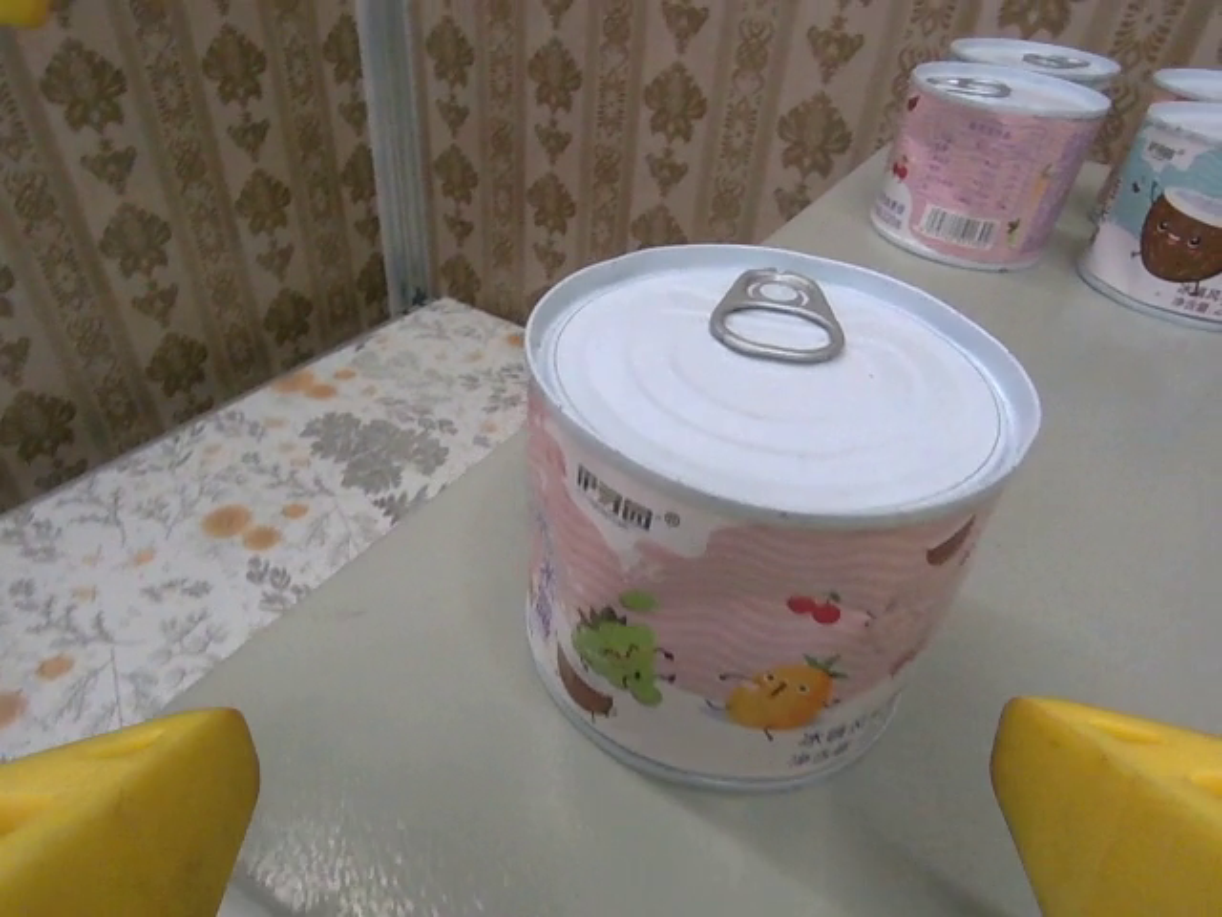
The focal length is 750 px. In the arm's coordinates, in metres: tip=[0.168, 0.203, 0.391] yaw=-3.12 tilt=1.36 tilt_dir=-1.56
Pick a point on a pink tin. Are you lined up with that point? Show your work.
Pink tin: at (774, 518)
Going straight down, the gripper lands at: (613, 854)
Gap right in the image ≈ 0.016 m
Gap up in the image ≈ 0.011 m
Image right, in the arm's axes = (cos(yaw), sin(yaw)) = (cos(-3.12), sin(-3.12)) = (-1.000, -0.022)
Image up, in the arm's axes = (-sin(yaw), cos(yaw)) = (0.022, -1.000)
Move = gap right · image right + gap up · image up = 0.016 · (-1.000, -0.022) + 0.011 · (0.022, -1.000) = (-0.016, -0.011) m
Goal = tip + move = (0.168, 0.203) + (-0.016, -0.011) = (0.152, 0.192) m
Length of the move = √((-0.016)² + (-0.011)²) = 0.019 m
Lined up (within 0.02 m)? 0.019 < 0.02, so yes
